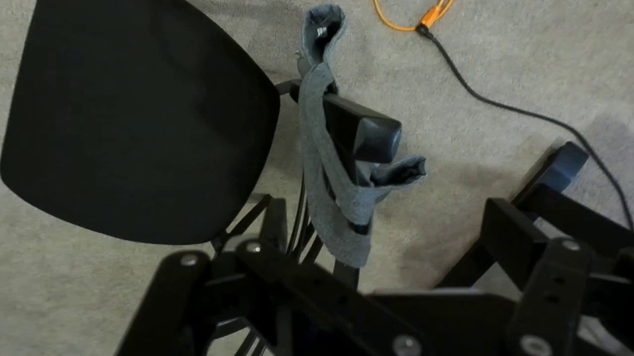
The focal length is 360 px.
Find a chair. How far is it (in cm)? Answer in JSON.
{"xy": [139, 124], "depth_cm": 61.3}
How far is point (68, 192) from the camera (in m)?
0.66
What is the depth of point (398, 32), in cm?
100.0
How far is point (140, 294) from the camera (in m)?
1.28
